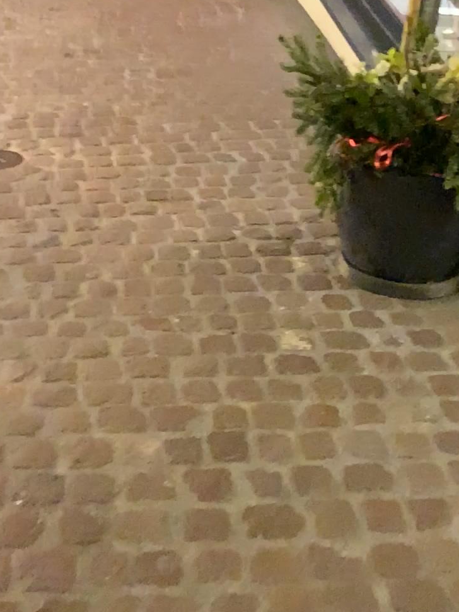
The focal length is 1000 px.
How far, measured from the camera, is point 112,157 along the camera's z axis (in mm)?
3642

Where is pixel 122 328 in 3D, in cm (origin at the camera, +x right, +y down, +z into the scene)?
(-27, 6, 253)

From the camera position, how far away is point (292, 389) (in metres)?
2.29

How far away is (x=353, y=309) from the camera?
2663 millimetres

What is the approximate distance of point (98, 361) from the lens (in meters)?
2.38

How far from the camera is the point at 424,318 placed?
2633mm

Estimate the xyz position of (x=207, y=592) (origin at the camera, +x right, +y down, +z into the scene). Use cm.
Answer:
(-4, 49, 170)

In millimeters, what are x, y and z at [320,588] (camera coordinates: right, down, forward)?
(159, 491, 1720)

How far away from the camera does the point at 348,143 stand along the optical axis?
2589mm

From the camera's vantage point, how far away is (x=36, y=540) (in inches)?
70.7

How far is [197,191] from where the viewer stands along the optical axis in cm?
339

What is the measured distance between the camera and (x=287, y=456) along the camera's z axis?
2.06m
